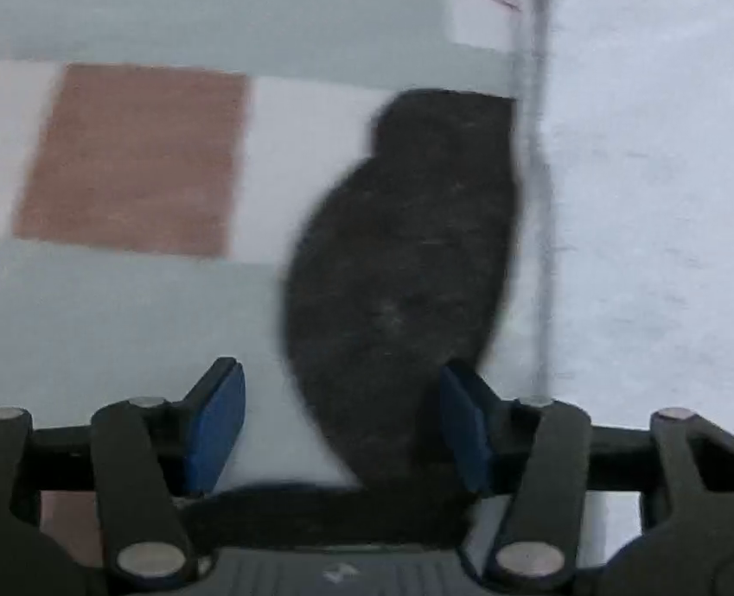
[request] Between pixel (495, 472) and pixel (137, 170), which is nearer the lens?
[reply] pixel (495, 472)
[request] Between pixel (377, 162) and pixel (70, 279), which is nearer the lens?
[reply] pixel (70, 279)
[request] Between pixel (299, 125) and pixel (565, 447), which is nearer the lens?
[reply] pixel (565, 447)
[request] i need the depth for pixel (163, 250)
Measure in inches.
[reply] 7.4 inches
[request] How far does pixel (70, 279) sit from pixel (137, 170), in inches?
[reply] 1.7 inches
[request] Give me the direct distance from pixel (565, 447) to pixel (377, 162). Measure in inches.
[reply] 5.7 inches
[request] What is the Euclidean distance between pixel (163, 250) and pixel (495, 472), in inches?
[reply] 4.9 inches
